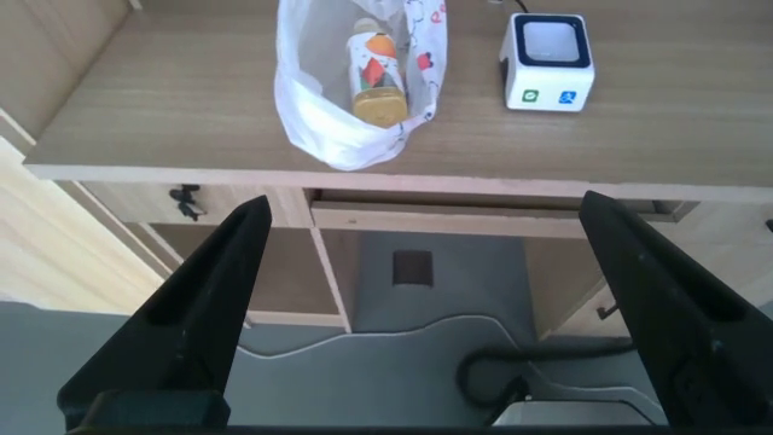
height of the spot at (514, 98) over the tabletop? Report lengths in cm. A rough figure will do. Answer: around 2 centimetres
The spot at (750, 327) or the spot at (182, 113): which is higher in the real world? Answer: the spot at (750, 327)
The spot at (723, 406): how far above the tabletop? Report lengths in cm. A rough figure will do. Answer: around 27 centimetres
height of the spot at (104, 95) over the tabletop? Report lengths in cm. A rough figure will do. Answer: around 0 centimetres
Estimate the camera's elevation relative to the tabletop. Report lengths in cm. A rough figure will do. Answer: around 35 centimetres
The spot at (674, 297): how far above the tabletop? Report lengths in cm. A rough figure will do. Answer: around 27 centimetres
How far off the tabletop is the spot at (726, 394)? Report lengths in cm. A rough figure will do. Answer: around 28 centimetres
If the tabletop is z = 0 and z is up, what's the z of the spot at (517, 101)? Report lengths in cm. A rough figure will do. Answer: around 2 centimetres
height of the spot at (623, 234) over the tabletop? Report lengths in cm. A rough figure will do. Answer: around 26 centimetres
